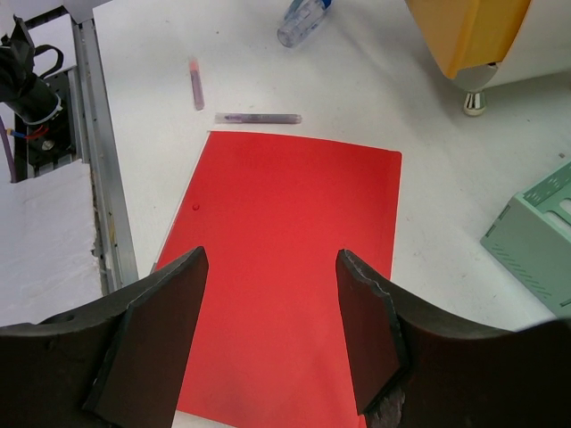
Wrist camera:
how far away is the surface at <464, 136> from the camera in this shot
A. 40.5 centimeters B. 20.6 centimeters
A. 40.5 centimeters
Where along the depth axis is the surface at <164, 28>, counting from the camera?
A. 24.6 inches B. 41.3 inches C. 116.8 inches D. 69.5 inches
A. 24.6 inches
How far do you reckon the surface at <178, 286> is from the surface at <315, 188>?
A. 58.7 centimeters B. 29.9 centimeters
B. 29.9 centimeters
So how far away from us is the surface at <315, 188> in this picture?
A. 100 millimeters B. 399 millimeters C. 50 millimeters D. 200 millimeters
B. 399 millimeters
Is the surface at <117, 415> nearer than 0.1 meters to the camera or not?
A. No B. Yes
B. Yes
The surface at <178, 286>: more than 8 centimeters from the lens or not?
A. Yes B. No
A. Yes
